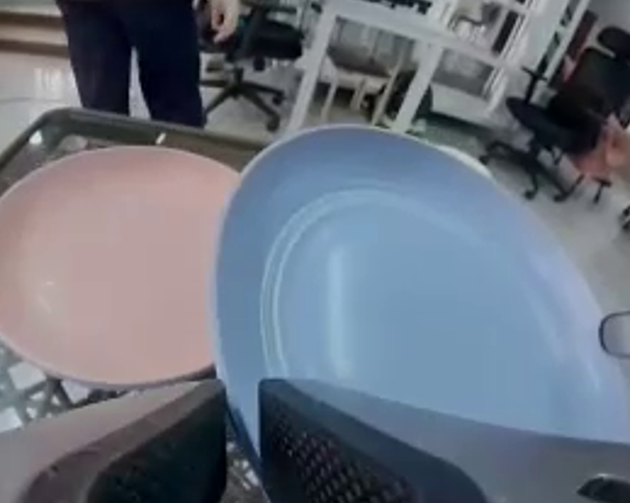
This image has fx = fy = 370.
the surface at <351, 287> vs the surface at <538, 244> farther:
The surface at <538, 244>
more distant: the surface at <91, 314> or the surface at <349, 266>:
The surface at <91, 314>
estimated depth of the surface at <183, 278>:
30 cm
